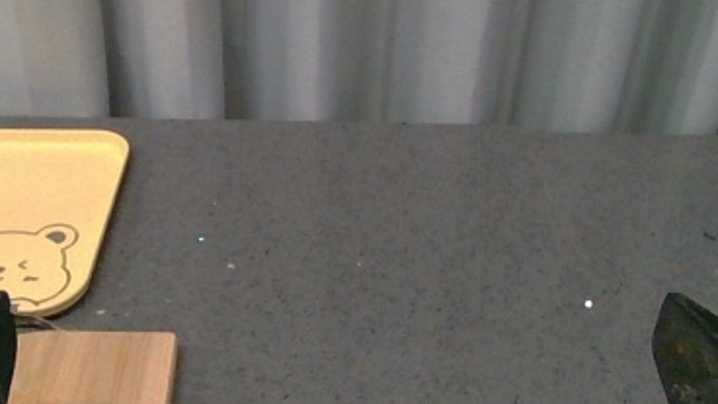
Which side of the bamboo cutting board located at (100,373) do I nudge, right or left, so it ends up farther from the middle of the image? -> right
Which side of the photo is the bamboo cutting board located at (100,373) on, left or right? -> left
